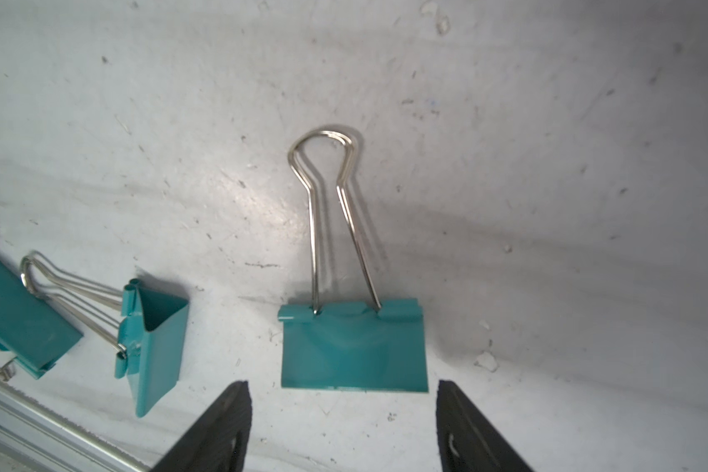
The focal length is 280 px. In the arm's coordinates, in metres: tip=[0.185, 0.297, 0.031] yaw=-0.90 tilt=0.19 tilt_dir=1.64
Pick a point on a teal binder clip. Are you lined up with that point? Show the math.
Teal binder clip: at (354, 345)
Spot straight below the gripper: (345, 395)
Gap right in the image ≈ 0.001 m
Gap up in the image ≈ 0.014 m
Image right, in the arm's axes = (cos(yaw), sin(yaw)) = (cos(-0.90), sin(-0.90)) = (0.622, -0.783)
Image up, in the arm's axes = (-sin(yaw), cos(yaw)) = (0.783, 0.622)
Move = gap right · image right + gap up · image up = 0.001 · (0.622, -0.783) + 0.014 · (0.783, 0.622) = (0.012, 0.008) m
Goal = tip + move = (0.185, 0.297) + (0.012, 0.008) = (0.197, 0.305) m
Length of the move = √(0.012² + 0.008²) = 0.014 m
Lined up (within 0.02 m)? 0.014 < 0.02, so yes
